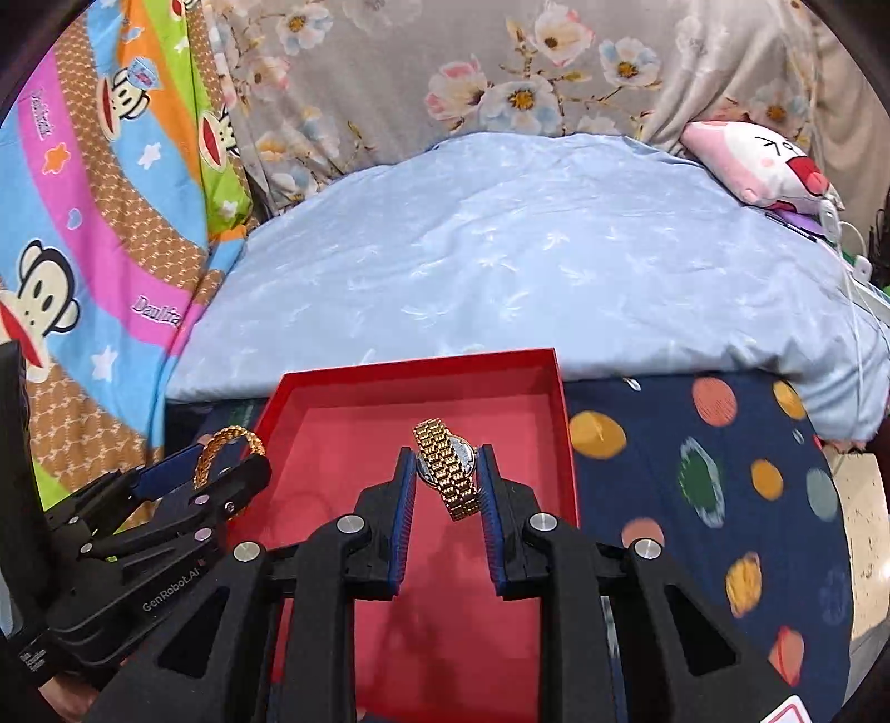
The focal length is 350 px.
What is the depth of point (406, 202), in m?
0.631
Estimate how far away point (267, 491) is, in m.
0.255
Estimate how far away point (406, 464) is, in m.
0.107
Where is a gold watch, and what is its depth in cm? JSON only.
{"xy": [448, 473], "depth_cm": 11.6}
